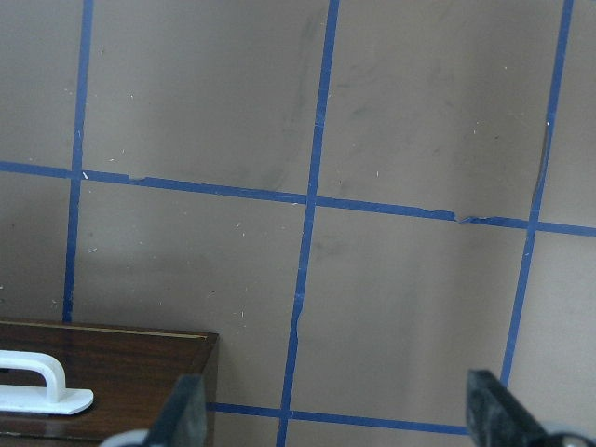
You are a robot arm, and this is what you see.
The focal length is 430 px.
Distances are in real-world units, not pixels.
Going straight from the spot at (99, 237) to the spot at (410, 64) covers 36.7 centimeters.
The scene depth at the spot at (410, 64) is 43.8 centimeters.
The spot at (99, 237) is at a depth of 45.3 centimeters.
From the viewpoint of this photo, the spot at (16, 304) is 45.9 centimeters away.
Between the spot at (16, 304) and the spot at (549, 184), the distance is 58.0 centimeters.
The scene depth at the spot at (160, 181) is 44.7 centimeters.
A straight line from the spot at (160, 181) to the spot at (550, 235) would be 41.6 centimeters long.
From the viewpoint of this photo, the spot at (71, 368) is 36.4 centimeters away.
